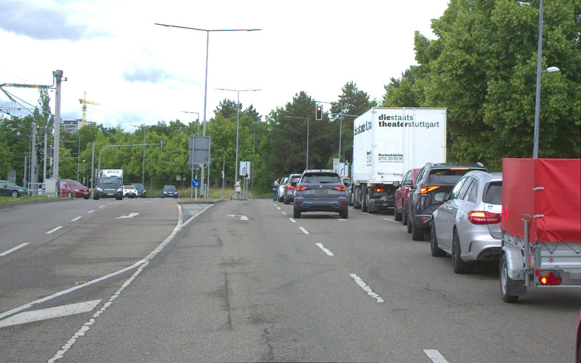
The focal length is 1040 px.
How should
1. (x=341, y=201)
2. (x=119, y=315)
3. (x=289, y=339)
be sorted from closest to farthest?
(x=289, y=339), (x=119, y=315), (x=341, y=201)

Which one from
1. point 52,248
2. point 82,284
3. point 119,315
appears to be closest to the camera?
point 119,315

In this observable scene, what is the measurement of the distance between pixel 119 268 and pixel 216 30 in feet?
179

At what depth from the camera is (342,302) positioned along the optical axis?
11.5 meters

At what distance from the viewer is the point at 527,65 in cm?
4221

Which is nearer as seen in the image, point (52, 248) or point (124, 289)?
point (124, 289)

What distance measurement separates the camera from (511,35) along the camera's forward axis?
146ft

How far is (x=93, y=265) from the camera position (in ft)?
50.2

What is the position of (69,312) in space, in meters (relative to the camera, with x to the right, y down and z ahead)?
(-2.24, 1.36, 10.57)

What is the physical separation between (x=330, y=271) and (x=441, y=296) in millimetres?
2974

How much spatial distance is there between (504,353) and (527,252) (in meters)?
2.89

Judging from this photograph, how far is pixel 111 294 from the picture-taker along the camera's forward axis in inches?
471

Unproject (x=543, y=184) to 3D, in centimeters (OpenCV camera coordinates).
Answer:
(261, 7, 1060)

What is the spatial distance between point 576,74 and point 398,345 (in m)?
35.6

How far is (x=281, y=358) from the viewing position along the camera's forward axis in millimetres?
8207

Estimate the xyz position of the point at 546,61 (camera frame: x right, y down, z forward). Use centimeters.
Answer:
(1043, -466, 4194)

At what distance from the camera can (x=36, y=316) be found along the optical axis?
10.2 metres

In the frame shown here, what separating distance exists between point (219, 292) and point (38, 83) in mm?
55643

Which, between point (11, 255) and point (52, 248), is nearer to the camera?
point (11, 255)

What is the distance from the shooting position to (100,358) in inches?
322

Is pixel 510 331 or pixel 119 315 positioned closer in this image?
pixel 510 331

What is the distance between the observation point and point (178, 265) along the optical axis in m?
15.4

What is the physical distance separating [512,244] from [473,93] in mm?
33763
